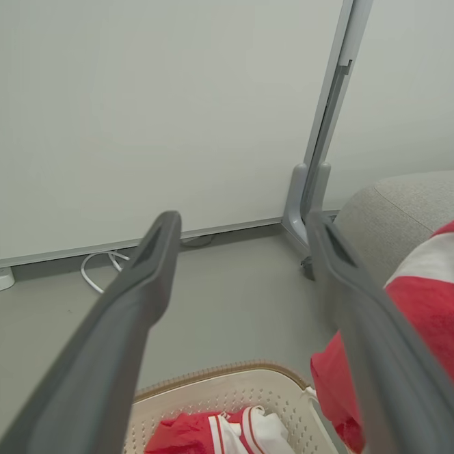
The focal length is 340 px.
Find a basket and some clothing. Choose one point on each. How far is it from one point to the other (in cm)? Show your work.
Basket: pixel (229, 388), depth: about 45.7 cm
Clothing: pixel (247, 432), depth: about 43.6 cm
Difference in the image plane: about 5.5 cm
Depth difference = 45.7 - 43.6 = 2.1 cm
Straight-line distance = sqrt(difference in the image plane^2 + depth difference^2) = sqrt(5.5^2 + 2.1^2) = 5.9 cm
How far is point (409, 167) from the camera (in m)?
1.06
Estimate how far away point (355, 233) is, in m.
0.58
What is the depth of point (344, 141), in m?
0.90
